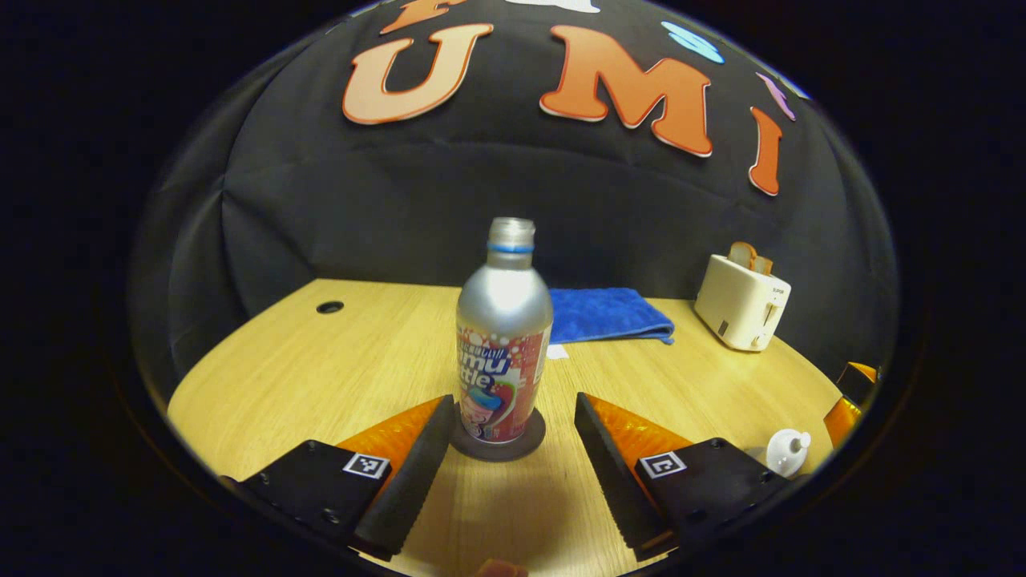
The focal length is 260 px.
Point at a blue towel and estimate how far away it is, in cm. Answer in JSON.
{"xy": [599, 313], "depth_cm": 40.3}
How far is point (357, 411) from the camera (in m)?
0.193
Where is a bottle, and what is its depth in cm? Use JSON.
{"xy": [503, 307], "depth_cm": 12.7}
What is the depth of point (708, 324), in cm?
42.0
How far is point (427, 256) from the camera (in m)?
0.445
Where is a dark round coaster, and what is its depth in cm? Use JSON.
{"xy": [486, 451], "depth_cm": 15.8}
